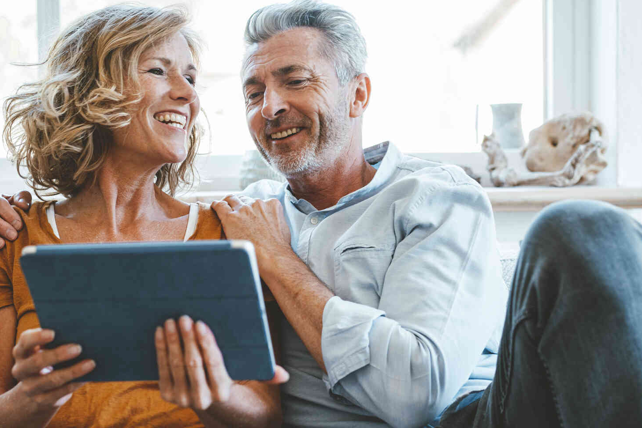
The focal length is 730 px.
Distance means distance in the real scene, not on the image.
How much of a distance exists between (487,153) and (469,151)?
0.20m

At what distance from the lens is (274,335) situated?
1.30 meters

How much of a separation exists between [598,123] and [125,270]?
75.9 inches

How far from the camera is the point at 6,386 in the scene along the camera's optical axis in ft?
3.93

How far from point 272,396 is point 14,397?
1.35ft

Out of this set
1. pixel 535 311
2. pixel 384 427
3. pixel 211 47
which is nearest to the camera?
pixel 535 311

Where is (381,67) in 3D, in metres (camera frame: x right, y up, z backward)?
(0.21, 0.51, -2.57)

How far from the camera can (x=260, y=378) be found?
3.00ft

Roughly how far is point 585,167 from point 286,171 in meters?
1.21

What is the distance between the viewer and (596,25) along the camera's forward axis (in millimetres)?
2536

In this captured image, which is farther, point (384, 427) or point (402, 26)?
point (402, 26)

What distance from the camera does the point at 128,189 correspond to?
4.65ft

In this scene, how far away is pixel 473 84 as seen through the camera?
2598 mm

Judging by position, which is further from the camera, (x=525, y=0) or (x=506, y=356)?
(x=525, y=0)

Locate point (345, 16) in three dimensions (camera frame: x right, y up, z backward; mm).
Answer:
(51, 427, -1584)

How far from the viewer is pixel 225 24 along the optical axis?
8.16 ft

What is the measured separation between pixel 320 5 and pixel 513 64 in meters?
1.27

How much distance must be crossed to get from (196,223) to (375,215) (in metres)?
0.34

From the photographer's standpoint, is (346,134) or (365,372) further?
(346,134)

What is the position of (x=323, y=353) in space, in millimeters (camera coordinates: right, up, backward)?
(3, -220, -1154)

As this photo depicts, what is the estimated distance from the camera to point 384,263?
1.30 meters

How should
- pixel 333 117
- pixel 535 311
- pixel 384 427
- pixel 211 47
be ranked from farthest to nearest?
1. pixel 211 47
2. pixel 333 117
3. pixel 384 427
4. pixel 535 311

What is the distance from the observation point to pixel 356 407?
1224mm
